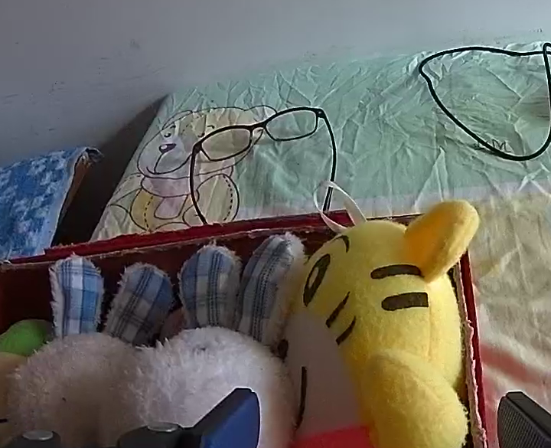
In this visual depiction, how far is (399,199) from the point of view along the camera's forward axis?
18.37 inches

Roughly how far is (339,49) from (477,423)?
1.823ft

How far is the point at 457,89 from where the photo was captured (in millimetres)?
563

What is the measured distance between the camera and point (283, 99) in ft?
2.08

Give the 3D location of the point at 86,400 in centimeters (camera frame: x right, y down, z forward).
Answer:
(-8.3, 7.3, 22.8)

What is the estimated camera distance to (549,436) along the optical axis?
0.311 ft

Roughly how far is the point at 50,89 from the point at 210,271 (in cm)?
61.4

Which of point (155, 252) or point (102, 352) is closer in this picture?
point (102, 352)

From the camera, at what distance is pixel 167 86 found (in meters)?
0.73

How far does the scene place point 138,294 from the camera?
298 mm

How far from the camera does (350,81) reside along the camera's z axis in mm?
626

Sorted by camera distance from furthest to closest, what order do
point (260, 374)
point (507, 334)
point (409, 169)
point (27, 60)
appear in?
1. point (27, 60)
2. point (409, 169)
3. point (507, 334)
4. point (260, 374)

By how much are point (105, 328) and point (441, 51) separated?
50.4 cm

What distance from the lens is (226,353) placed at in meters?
0.21

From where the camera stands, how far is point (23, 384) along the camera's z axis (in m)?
0.23

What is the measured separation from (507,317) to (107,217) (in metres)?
0.39

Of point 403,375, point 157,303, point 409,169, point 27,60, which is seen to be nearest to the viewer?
point 403,375

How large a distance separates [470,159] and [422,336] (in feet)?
1.07

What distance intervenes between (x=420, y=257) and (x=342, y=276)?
0.03 meters

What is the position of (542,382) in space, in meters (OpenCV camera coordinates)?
(0.161, 0.097, 0.313)

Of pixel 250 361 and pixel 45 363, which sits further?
pixel 45 363

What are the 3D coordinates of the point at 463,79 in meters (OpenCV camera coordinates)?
(0.195, -0.157, 0.573)

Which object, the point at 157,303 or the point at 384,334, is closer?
the point at 384,334
